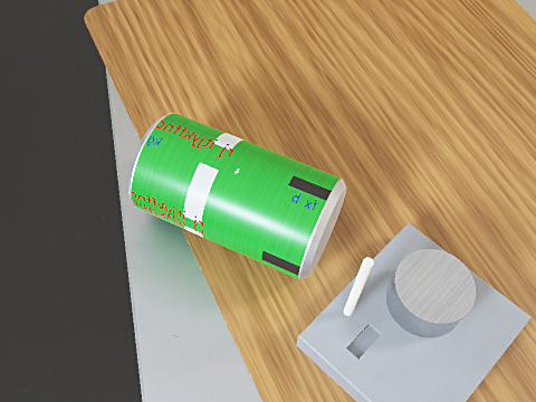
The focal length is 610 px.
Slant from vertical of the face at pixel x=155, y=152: 69 deg
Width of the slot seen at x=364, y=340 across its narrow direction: 0.9cm
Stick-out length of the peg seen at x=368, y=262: 6.8cm
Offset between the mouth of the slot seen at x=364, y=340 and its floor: 0.4cm
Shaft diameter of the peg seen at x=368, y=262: 0.5cm
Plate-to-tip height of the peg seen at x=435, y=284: 2.5cm
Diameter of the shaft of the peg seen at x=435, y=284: 4.5cm
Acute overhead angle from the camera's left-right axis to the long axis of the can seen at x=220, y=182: 25 deg
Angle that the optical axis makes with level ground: 59 deg
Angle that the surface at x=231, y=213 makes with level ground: 49 deg
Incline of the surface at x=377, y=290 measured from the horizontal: 0 deg
